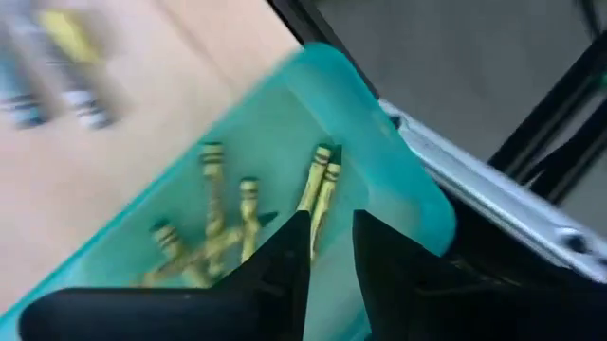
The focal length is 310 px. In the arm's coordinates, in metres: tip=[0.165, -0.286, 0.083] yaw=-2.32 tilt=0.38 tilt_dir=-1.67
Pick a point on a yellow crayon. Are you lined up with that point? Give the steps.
Yellow crayon: at (323, 151)
Spot straight below the gripper: (278, 186)
Offset right in the picture ~ 0.029 m
Offset up in the picture ~ 0.022 m
Picture right, in the arm's axes = (cos(yaw), sin(yaw)) = (cos(-2.32), sin(-2.32)) = (-0.681, -0.732)
Picture up, in the arm's axes = (-sin(yaw), cos(yaw)) = (0.732, -0.681)
Move = offset right * picture right + offset up * picture up = 0.029 * (-0.681, -0.732) + 0.022 * (0.732, -0.681) = (-0.004, -0.036) m
New position = tip + move = (0.165, -0.286) + (-0.004, -0.036) = (0.161, -0.322) m
Distance to move = sqrt((-0.004)**2 + (-0.036)**2) = 0.036 m
Lined up (within 0.02 m)? 0.036 >= 0.02, so no
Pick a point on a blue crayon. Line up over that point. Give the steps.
Blue crayon: at (20, 104)
Spot straight below the gripper: (278, 186)
Offset right in the picture ~ -0.128 m
Offset up in the picture ~ 0.047 m
Picture right, in the arm's axes = (cos(yaw), sin(yaw)) = (cos(-2.32), sin(-2.32)) = (-0.681, -0.732)
Picture up, in the arm's axes = (-sin(yaw), cos(yaw)) = (0.732, -0.681)
Move = offset right * picture right + offset up * picture up = -0.128 * (-0.681, -0.732) + 0.047 * (0.732, -0.681) = (0.122, 0.062) m
New position = tip + move = (0.165, -0.286) + (0.122, 0.062) = (0.287, -0.224) m
Distance to move = sqrt(0.122**2 + 0.062**2) = 0.137 m
Already lined up (within 0.02 m)? 0.137 >= 0.02, so no
